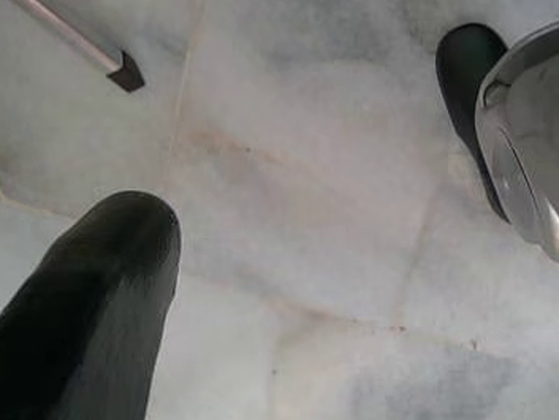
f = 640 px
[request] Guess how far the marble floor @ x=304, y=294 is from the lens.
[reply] Around 65.5 cm.
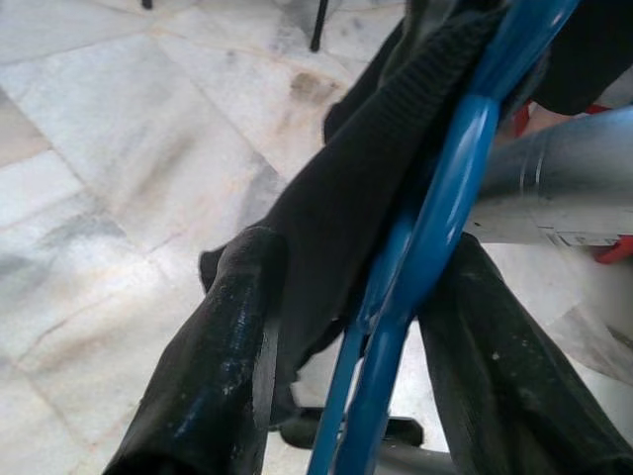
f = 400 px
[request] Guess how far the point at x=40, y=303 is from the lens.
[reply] Around 69.8 cm.
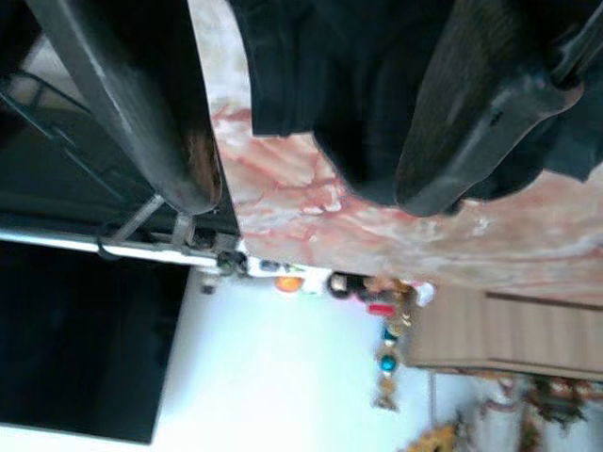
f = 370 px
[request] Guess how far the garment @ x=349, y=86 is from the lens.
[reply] Around 22.1 cm.
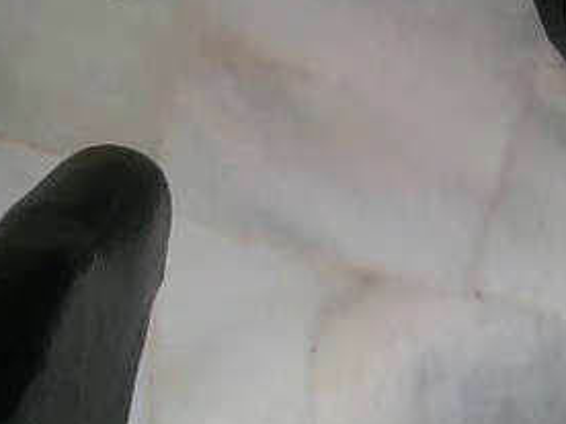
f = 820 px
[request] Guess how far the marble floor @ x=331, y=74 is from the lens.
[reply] Around 61.1 cm.
